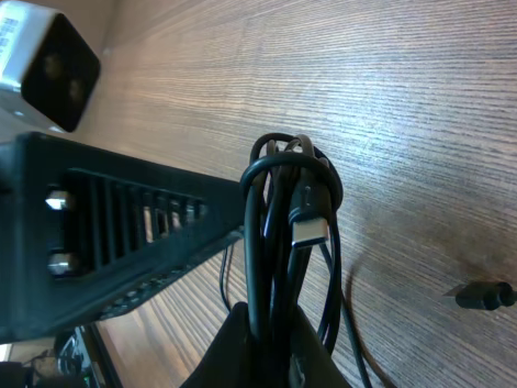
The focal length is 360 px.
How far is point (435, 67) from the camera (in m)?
0.199
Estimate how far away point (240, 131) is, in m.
0.334
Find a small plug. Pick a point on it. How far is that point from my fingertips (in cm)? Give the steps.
Where the fingertips would meet: pixel (270, 320), depth: about 9.5 cm
Small plug: pixel (478, 295), depth: about 16.3 cm
Forward = object depth - fingertip depth = 16.3 - 9.5 = 6.8 cm
Right of the fingertips: about 9.6 cm
Down from the fingertips: about 1.4 cm
Distance = sqrt(forward^2 + right^2 + down^2) = sqrt(6.8^2 + 9.6^2 + 1.4^2) = 11.8 cm
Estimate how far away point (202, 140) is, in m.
0.387
